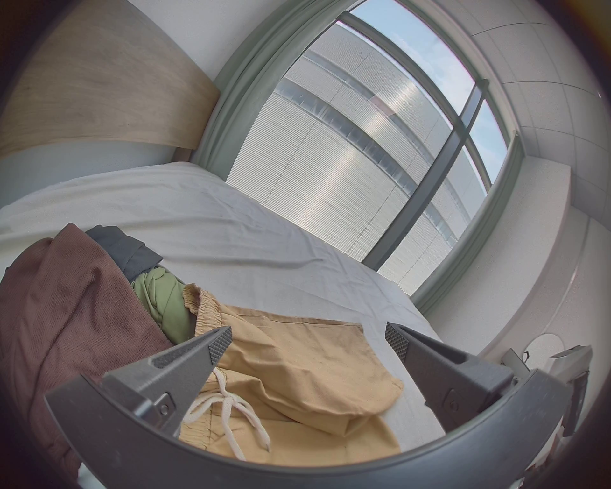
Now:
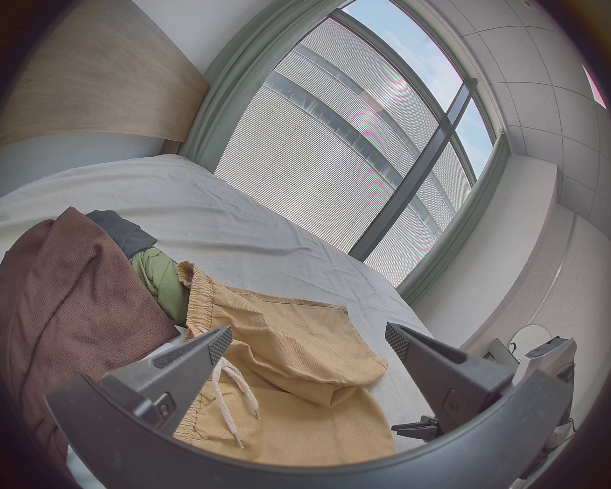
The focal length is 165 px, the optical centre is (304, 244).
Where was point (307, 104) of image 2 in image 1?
[318, 110]
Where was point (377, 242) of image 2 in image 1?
[391, 250]
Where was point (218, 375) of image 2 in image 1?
[228, 412]
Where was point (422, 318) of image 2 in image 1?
[436, 329]
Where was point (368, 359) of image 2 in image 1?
[384, 381]
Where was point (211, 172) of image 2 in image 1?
[223, 180]
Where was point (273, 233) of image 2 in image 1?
[286, 244]
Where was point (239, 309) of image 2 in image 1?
[250, 342]
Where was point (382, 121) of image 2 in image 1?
[394, 125]
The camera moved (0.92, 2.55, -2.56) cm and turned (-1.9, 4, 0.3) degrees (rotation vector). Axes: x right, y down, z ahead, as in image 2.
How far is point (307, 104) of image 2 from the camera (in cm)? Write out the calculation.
Same point in image 1: (318, 110)
Lens distortion: too large to triangulate
Depth by eye ≈ 94.2 cm
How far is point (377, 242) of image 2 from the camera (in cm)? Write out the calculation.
Same point in image 1: (391, 250)
Lens distortion: too large to triangulate
Depth by eye ≈ 139.4 cm
